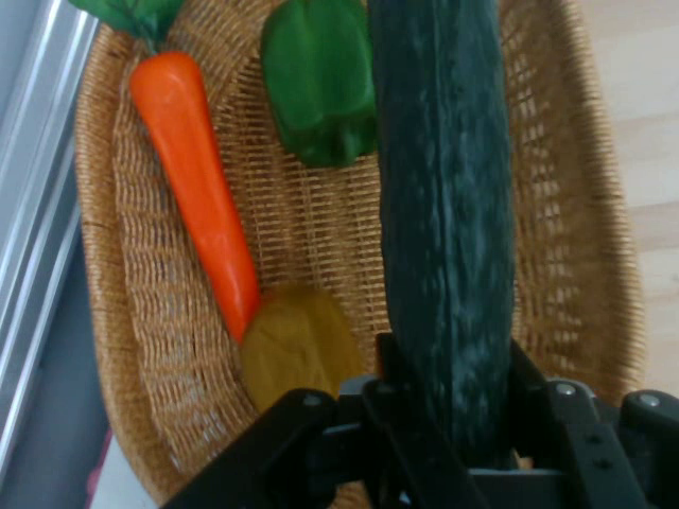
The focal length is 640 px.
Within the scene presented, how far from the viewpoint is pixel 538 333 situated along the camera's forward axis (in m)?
0.34

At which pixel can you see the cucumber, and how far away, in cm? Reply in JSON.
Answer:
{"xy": [446, 213], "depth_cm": 13.7}

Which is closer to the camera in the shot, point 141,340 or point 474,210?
point 474,210

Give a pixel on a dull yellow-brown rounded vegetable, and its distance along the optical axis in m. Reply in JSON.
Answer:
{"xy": [298, 340], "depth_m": 0.331}

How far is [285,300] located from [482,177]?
214mm

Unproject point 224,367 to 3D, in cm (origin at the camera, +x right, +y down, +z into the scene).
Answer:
(-6.8, 6.7, 37.7)

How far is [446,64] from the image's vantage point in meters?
0.14

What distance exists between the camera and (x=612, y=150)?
0.922 feet

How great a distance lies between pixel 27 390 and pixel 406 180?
38.7 cm

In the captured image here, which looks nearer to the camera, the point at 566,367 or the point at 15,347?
the point at 566,367

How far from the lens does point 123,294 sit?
0.35m

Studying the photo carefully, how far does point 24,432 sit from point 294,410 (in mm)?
382

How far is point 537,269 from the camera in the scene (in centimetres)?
34.4

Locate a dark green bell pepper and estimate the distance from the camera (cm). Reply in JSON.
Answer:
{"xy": [317, 79], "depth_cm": 32.0}

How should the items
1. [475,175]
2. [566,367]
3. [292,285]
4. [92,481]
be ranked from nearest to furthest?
[475,175] < [566,367] < [292,285] < [92,481]

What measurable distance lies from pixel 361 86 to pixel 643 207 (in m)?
0.17

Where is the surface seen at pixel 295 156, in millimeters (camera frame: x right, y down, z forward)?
(-27, -58, 381)

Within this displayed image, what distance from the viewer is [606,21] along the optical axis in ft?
1.18

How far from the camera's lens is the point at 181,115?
33.9cm

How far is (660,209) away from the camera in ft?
1.14
